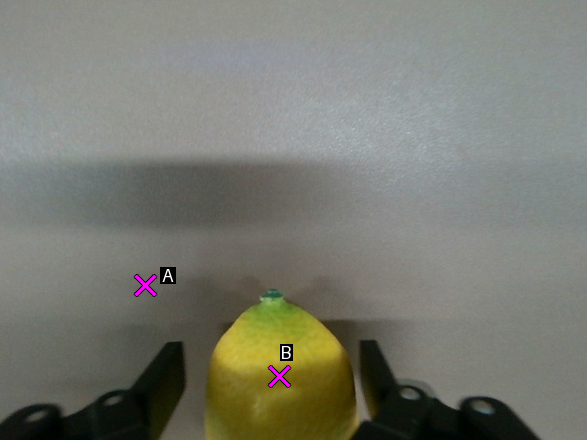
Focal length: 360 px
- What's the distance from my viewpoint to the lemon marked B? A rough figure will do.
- Approximately 12 cm
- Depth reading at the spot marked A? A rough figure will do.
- Approximately 16 cm
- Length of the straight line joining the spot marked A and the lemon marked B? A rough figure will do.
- Approximately 8 cm
